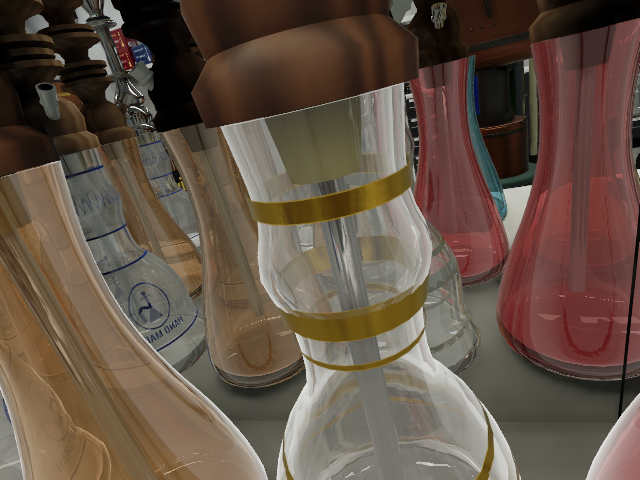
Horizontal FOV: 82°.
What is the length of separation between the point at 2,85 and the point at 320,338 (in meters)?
0.182

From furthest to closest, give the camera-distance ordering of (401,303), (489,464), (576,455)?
(576,455) → (489,464) → (401,303)

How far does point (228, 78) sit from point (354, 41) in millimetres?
34

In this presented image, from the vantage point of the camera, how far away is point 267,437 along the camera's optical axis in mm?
354

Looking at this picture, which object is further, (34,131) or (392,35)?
(34,131)

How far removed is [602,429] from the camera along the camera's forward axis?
0.291 metres

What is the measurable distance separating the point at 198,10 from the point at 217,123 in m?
0.030

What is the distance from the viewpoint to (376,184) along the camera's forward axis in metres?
0.116

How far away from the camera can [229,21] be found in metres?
0.099

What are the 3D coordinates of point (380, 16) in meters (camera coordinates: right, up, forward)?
(0.017, 0.064, 0.107)

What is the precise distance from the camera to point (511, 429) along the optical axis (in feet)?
1.008

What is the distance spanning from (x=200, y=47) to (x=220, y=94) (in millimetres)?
24

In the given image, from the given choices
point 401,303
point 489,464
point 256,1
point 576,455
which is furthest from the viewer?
point 576,455

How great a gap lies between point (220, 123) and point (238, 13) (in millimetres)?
29

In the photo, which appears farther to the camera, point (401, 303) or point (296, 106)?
point (401, 303)

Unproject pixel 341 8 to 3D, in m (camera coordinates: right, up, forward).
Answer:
(0.006, 0.061, 0.098)

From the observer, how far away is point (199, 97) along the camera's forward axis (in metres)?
0.111

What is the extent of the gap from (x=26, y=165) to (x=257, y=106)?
0.134 meters

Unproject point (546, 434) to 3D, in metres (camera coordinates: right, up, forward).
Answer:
(0.181, -0.156, 0.297)

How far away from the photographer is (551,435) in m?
0.295

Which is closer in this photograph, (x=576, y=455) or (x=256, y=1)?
(x=256, y=1)

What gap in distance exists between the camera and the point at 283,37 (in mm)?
97

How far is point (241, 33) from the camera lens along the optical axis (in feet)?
0.328
